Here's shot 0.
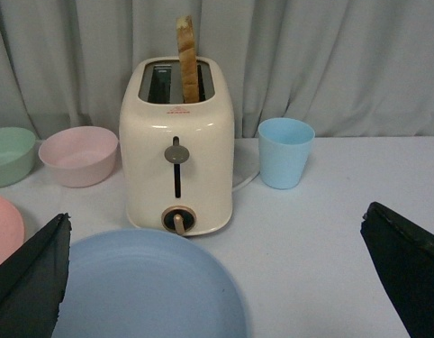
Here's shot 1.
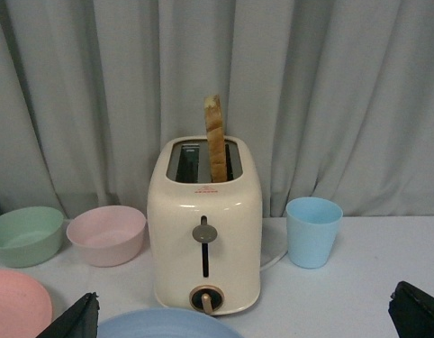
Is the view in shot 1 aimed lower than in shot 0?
No.
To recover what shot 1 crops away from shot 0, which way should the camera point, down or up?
Down.
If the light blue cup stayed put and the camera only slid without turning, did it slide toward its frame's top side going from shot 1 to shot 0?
No.
